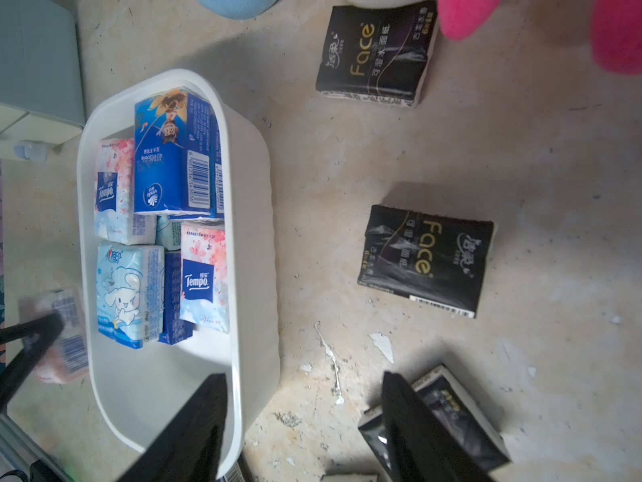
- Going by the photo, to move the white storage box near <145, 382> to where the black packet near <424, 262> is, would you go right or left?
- Right
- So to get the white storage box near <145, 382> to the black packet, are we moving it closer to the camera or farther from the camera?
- Closer
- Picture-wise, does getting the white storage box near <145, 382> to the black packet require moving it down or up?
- Up
